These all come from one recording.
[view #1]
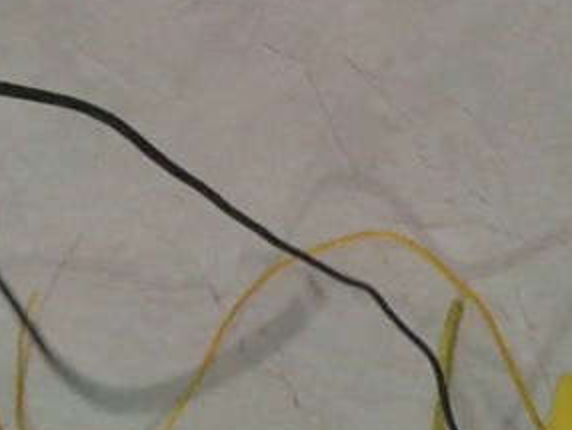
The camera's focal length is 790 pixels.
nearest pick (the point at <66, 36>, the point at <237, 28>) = the point at <237, 28>
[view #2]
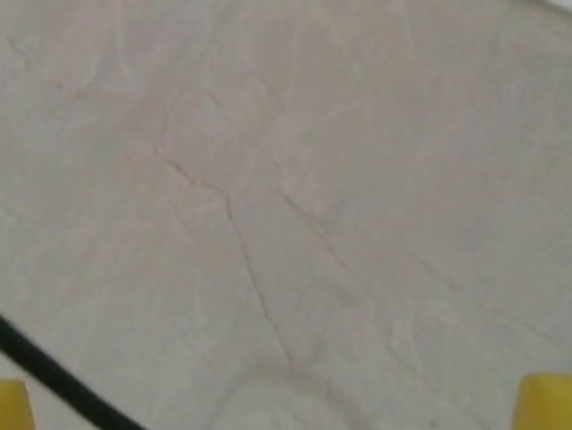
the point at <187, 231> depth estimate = 23.6 cm
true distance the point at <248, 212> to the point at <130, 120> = 6.4 cm
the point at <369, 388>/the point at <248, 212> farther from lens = the point at <248, 212>
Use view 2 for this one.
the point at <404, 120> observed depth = 23.8 cm
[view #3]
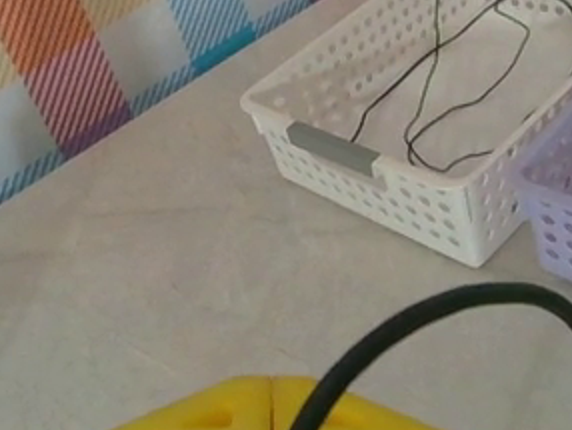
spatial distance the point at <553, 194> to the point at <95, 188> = 41.5 cm
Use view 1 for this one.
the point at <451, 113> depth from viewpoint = 27.9 cm
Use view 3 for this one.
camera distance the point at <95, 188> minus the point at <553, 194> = 26.8 cm
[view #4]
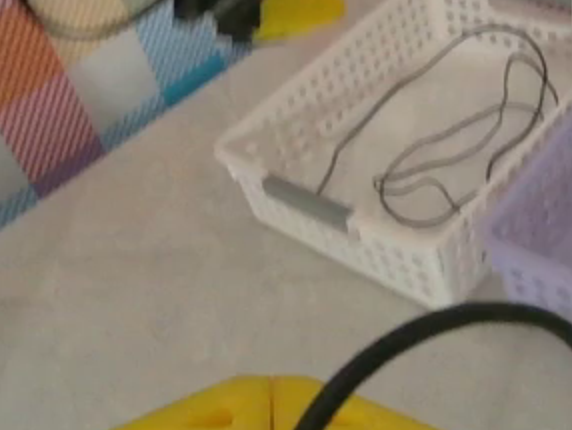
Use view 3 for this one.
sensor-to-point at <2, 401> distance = 54.6 cm
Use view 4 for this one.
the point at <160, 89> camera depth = 86.7 cm
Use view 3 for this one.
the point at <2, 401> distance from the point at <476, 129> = 39.9 cm
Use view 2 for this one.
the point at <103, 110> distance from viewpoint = 27.6 cm
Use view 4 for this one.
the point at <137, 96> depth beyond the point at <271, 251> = 22.4 cm
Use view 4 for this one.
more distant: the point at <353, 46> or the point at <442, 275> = the point at <353, 46>
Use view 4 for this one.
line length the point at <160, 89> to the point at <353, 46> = 27.7 cm
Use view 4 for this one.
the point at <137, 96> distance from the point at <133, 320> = 32.1 cm
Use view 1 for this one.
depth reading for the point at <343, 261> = 27.2 cm
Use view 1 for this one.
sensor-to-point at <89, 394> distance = 29.2 cm
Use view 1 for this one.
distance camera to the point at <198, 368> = 27.7 cm
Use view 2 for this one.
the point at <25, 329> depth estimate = 23.1 cm
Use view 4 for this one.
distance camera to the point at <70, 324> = 62.6 cm
